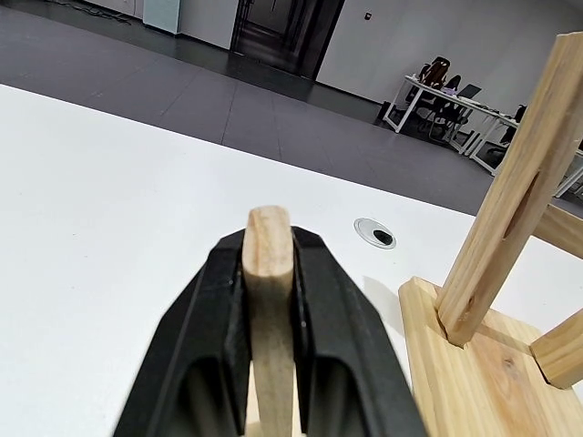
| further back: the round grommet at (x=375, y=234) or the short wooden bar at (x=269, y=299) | the round grommet |
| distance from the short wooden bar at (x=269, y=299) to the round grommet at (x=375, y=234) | 34 centimetres |
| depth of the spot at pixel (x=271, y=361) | 8 centimetres |
